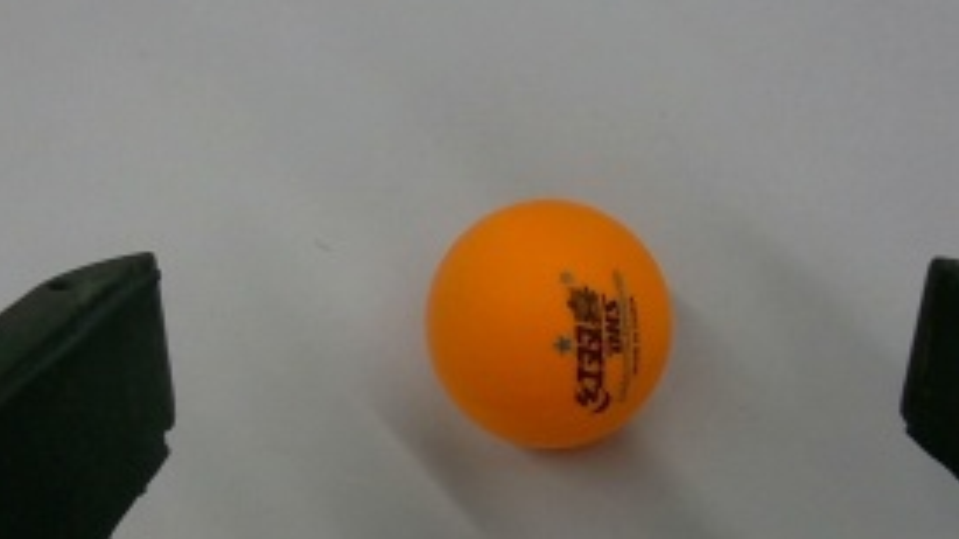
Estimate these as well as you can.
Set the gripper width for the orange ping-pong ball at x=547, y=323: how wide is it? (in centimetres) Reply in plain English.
Best guess: 3.7 cm.
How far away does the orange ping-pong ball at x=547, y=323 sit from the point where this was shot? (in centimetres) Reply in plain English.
10.7 cm or so.
